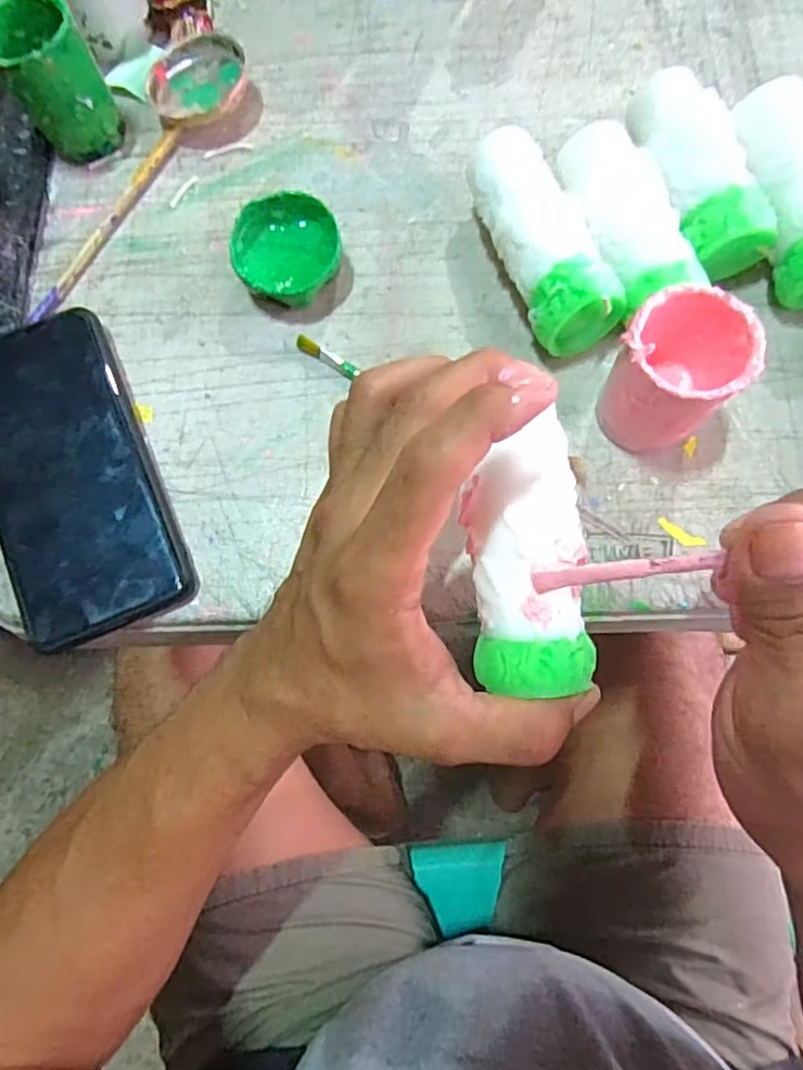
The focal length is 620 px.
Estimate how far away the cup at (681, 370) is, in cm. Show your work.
Opposite edges: (600, 430), (747, 305)
Physical size ≈ 8.4 cm
Size in pixels = √((747 − 600)² + (430 − 305)²) = 193 px
Depth = focal length × physical size ÷ size in pixels = 620 × 8.4 ÷ 193 = 27.0 cm
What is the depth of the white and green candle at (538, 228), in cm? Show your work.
Opposite edges: (489, 133), (594, 345)
Physical size ≈ 11.7 cm
Size in pixels = √((594 − 489)² + (345 − 133)²) = 237 px
Depth = focal length × physical size ÷ size in pixels = 620 × 11.7 ÷ 237 = 30.6 cm
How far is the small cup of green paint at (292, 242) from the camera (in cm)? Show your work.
Opposite edges: (285, 191), (286, 307)
Physical size ≈ 6.0 cm
Size in pixels = √((286 − 285)² + (307 − 191)²) = 116 px
Depth = focal length × physical size ÷ size in pixels = 620 × 6.0 ÷ 116 = 32.1 cm
